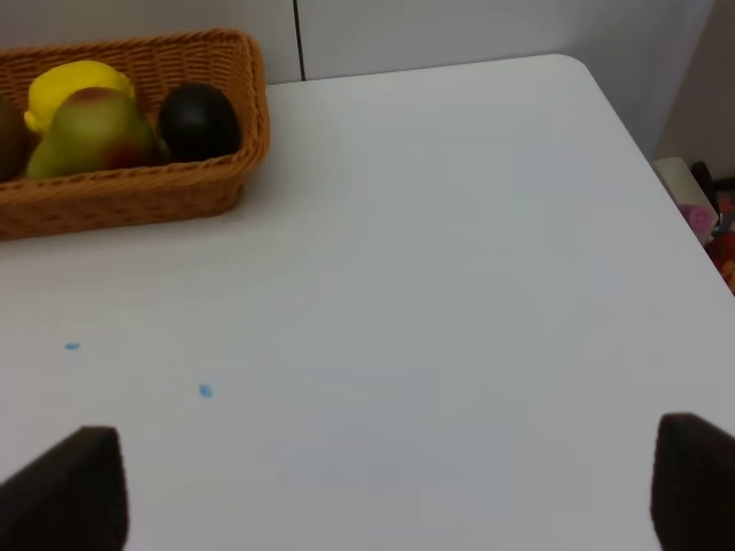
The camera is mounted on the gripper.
The spot at pixel (566, 148) is more remote from the camera than the spot at pixel (592, 356) by 15.2 centimeters.
A straight line from the spot at pixel (183, 442) to the spot at pixel (430, 245) would be 23.2 centimeters long.
The front-to-back separation from the spot at pixel (183, 442) back to the spot at pixel (672, 133) is 39.6 centimeters.
